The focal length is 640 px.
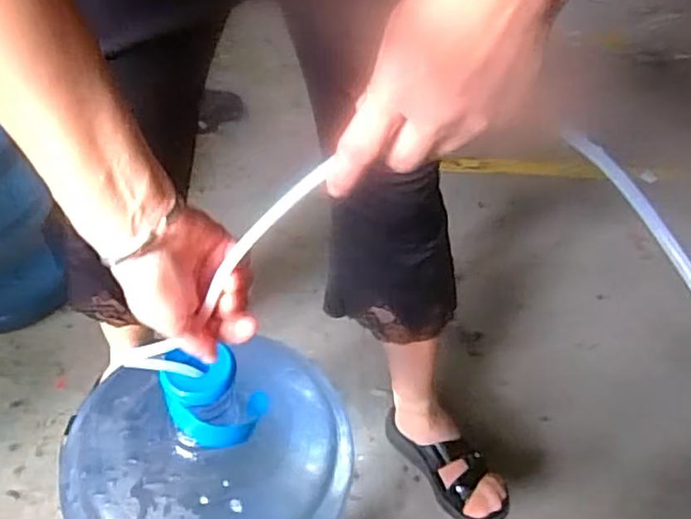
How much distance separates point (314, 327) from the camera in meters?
1.133

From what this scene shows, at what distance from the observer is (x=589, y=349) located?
1.128 metres

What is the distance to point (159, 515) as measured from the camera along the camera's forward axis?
0.516 metres

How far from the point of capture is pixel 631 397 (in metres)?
1.062

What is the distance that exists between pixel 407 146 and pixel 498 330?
2.903ft

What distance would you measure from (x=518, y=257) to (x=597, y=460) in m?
0.409

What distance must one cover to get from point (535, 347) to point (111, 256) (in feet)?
2.873

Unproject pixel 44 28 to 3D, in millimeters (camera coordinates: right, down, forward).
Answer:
(-162, -124, 345)

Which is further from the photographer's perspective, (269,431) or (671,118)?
(671,118)

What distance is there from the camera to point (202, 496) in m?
0.525

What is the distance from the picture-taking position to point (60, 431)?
0.968 m

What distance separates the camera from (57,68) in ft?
1.156

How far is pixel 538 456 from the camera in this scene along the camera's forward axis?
1.012 metres

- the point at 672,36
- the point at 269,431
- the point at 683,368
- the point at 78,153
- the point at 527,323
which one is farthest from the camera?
the point at 672,36

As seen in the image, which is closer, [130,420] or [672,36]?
[130,420]

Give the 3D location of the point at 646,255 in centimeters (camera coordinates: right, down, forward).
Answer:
(54.5, -0.8, 116.3)

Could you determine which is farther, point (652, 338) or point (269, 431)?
point (652, 338)

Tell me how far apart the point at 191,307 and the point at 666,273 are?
0.970 metres

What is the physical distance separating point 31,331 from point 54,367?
0.268 feet

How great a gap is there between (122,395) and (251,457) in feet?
0.467

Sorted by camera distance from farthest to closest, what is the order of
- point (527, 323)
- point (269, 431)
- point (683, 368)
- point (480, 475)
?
1. point (527, 323)
2. point (683, 368)
3. point (480, 475)
4. point (269, 431)

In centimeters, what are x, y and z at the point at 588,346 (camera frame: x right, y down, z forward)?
(42.9, 15.3, 113.3)

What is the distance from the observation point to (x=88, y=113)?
0.369 m
